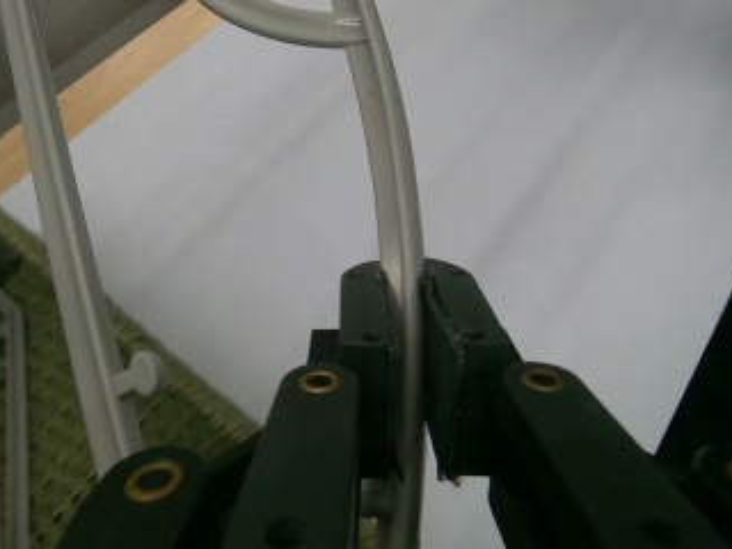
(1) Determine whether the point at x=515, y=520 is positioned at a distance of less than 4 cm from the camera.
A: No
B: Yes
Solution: A
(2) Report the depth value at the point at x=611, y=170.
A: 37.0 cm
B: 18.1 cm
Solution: A
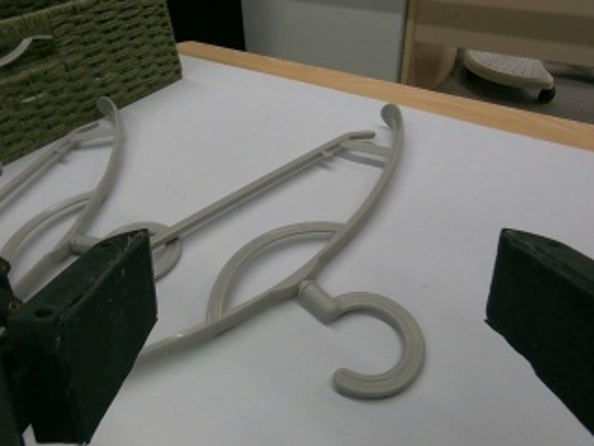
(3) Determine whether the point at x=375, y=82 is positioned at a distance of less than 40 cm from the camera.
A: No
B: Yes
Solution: A
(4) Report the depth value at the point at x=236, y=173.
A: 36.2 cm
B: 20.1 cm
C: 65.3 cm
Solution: A
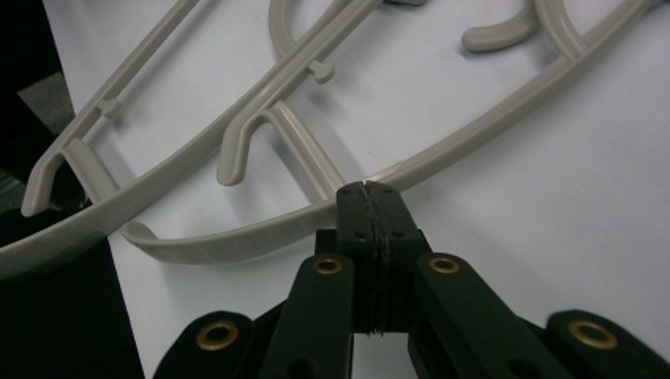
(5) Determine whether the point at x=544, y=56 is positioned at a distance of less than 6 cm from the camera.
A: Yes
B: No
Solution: B
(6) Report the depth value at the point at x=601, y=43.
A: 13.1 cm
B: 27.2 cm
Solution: A
